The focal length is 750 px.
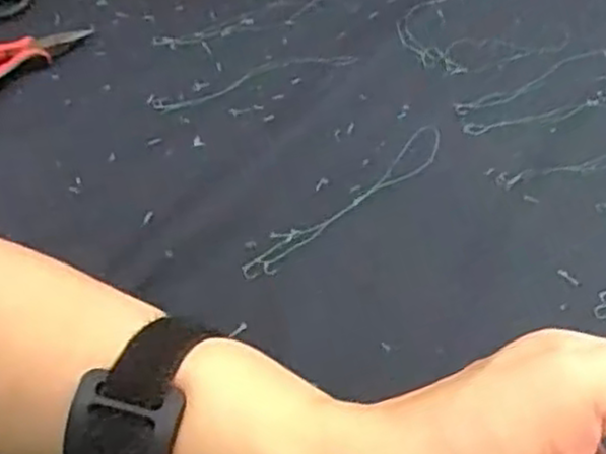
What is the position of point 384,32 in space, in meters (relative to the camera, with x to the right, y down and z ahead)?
(0.059, -0.139, 0.529)

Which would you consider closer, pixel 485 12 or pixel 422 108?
pixel 422 108

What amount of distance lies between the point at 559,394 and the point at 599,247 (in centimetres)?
21.4

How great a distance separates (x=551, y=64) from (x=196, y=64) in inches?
9.65

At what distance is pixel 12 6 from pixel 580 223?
0.42m

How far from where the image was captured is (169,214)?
0.41 meters

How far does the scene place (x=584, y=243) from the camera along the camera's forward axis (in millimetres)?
391

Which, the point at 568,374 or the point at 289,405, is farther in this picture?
the point at 289,405

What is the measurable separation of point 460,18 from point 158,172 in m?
0.26

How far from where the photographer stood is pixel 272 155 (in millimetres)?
441

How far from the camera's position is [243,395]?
239 mm

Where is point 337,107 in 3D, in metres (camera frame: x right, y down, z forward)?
(0.022, -0.076, 0.472)

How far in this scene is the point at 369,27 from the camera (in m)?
0.54

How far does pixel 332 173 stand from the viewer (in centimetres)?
43.3

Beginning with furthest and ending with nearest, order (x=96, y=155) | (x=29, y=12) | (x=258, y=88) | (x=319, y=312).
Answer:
(x=29, y=12) > (x=258, y=88) > (x=96, y=155) > (x=319, y=312)

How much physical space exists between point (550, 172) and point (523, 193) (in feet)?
0.08

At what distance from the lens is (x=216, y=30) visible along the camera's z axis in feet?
1.74

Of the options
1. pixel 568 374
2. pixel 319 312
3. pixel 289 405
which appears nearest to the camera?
pixel 568 374

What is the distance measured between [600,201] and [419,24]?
195 millimetres

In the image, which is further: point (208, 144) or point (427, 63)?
point (427, 63)

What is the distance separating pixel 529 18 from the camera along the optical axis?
1.809 feet

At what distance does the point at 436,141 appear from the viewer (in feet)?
1.49

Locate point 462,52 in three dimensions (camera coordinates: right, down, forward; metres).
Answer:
(0.112, -0.123, 0.516)
